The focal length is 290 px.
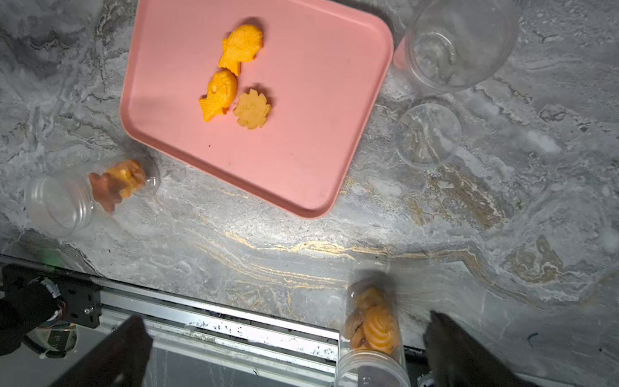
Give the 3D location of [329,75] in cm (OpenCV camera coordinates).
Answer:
(2.2, -12.4, 31.3)

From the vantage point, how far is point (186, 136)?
36.1cm

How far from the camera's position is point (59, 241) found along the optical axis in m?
0.449

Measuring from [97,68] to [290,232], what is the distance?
0.339m

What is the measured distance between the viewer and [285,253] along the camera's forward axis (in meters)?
0.376

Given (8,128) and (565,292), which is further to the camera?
(8,128)

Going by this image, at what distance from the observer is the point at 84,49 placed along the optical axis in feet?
1.187

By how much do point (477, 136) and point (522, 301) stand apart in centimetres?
17.6

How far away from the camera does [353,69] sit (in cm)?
30.8

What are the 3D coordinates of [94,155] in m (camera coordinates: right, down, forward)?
(-0.317, -0.053, 0.397)

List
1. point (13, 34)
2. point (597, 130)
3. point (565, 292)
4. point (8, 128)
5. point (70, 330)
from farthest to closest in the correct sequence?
point (70, 330) → point (8, 128) → point (13, 34) → point (565, 292) → point (597, 130)

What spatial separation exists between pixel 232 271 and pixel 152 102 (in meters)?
0.238

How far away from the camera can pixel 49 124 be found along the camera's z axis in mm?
400

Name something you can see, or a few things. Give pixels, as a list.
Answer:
- empty jar (460, 35)

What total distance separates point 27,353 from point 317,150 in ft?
2.116

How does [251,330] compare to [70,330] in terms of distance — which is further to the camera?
[70,330]

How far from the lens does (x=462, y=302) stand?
0.348 m

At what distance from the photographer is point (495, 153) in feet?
1.004
